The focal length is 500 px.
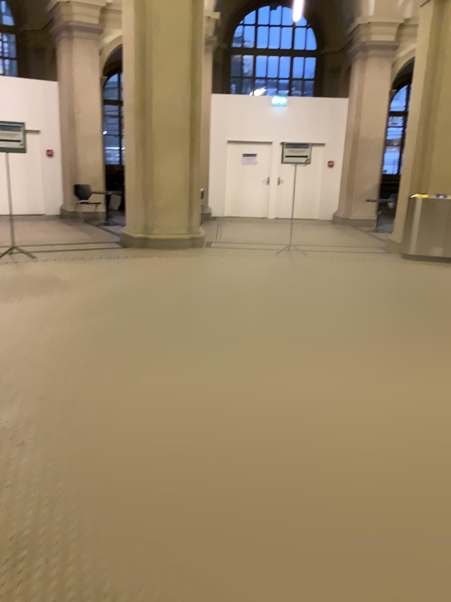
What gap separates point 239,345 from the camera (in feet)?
12.8

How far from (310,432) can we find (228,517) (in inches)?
32.3

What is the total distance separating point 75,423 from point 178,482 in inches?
30.3

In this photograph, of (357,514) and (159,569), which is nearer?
(159,569)

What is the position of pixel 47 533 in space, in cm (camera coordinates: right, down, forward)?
(-67, 90, 188)

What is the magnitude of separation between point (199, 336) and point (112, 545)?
7.61 feet

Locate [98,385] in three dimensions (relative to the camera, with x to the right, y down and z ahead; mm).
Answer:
(-789, 571, 3133)

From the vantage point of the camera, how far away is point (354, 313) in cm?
486

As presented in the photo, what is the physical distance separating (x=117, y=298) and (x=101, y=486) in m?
2.96

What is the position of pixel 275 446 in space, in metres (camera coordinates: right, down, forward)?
(0.25, 0.77, 2.54)

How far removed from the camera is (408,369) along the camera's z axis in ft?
11.7

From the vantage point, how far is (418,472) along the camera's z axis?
2359 millimetres

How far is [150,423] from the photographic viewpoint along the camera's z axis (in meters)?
2.72

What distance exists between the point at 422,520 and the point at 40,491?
160 centimetres

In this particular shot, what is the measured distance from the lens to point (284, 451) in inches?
98.3

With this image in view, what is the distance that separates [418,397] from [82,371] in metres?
2.17

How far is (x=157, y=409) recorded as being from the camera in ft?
9.43

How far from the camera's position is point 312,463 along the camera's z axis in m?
2.41

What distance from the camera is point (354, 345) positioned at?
400cm
